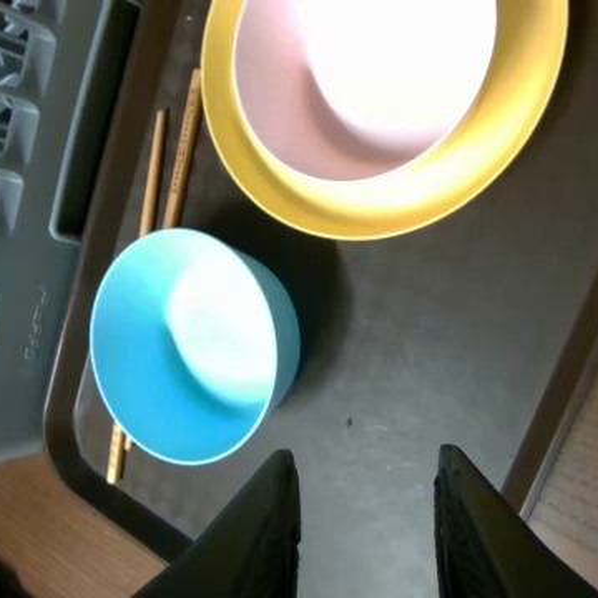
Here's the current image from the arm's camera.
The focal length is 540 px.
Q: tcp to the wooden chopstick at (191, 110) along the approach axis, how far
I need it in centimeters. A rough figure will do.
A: approximately 26 centimeters
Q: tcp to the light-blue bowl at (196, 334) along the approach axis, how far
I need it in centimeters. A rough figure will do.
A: approximately 21 centimeters
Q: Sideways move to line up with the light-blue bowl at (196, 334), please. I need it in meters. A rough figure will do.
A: 0.10 meters left
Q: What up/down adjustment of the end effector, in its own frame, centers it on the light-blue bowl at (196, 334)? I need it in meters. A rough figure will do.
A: 0.08 meters down
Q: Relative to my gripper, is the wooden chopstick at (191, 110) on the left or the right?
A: left
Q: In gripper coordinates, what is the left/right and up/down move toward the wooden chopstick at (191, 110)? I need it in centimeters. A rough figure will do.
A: 10 centimeters left, then 4 centimeters up
